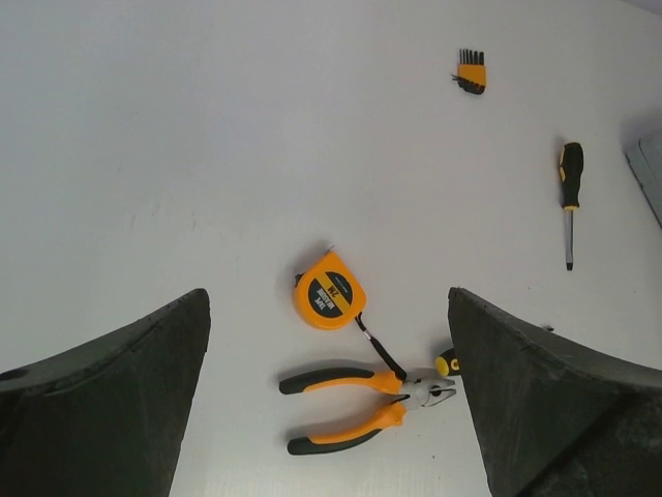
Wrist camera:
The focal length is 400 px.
> Someone directly in front of the camera, looking back at it, wants to face the grey tool case seen at [644, 155]. Should they turn left or right?
1: right
2: left
2
> If the grey tool case seen at [644, 155] were pushed directly toward the centre of the photo, which way would it move in the image, left or right?
1: left
2: right
1
